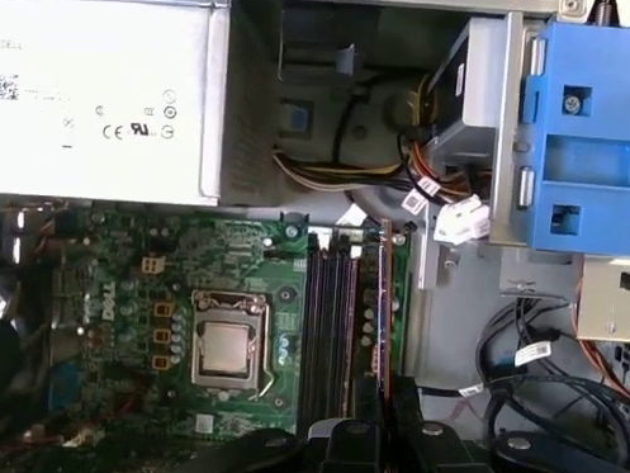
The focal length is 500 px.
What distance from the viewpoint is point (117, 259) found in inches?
13.80

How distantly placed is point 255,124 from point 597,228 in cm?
16.9

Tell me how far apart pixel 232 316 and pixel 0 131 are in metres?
0.18

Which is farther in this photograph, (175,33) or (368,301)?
(368,301)

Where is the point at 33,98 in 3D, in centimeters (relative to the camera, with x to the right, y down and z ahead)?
(-10.9, -5.4, 20.0)

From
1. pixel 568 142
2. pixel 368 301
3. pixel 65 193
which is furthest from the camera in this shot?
pixel 368 301

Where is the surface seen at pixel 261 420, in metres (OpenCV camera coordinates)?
(-0.037, 0.128, 0.350)

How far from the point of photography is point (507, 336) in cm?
35.0

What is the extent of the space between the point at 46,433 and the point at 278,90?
0.28m

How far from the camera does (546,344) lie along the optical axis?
12.07 inches

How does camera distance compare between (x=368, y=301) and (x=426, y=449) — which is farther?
(x=368, y=301)

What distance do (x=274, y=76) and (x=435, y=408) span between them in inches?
10.05

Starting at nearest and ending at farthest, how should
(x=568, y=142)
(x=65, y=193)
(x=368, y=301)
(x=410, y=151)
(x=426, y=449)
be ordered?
(x=426, y=449)
(x=568, y=142)
(x=65, y=193)
(x=410, y=151)
(x=368, y=301)

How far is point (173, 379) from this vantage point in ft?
1.16

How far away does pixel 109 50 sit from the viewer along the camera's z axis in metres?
0.20

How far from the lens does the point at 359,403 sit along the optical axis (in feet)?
0.46

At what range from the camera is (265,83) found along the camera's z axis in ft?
0.95

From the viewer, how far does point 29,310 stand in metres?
0.29

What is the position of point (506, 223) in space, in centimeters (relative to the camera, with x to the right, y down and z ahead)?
(7.3, -0.5, 18.8)

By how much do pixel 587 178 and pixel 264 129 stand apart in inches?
6.85

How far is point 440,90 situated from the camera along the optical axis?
0.821 feet

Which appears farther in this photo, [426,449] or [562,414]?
[562,414]

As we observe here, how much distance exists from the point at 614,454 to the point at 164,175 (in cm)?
34.2
